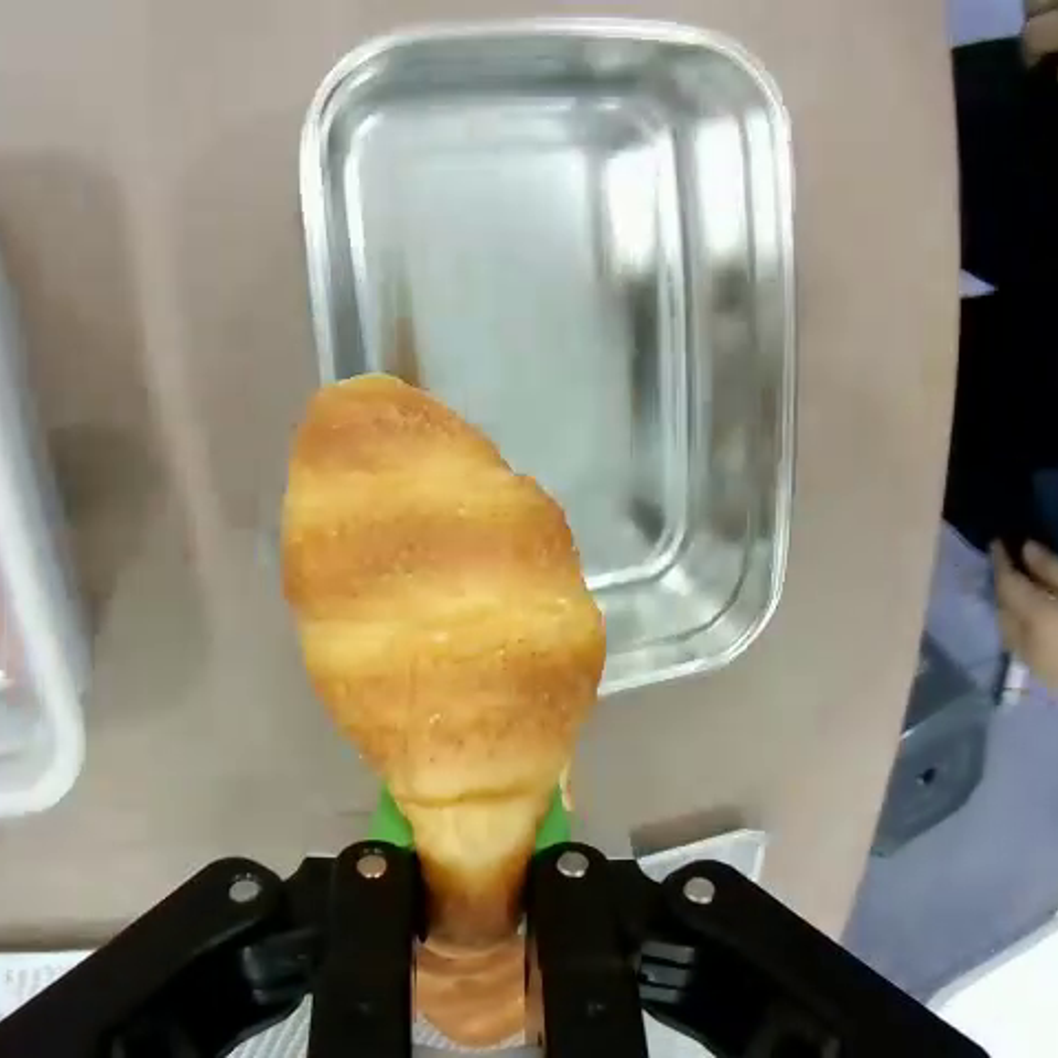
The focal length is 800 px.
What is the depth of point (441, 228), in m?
0.232
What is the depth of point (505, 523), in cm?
11.3
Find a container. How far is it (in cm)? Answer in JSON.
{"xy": [549, 203], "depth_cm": 23.6}
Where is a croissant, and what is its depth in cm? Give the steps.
Position in the image: (452, 638)
Opposite edges: (321, 696), (590, 599)
Span in the image = sqrt((590 - 321)^2 + (696 - 599)^2) = 286 px
Real span ≈ 4.2 cm
Distance from the camera = focal length * real span / span in the image = 800 * 4.2 / 286 = 11.7 cm
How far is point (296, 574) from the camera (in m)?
0.116
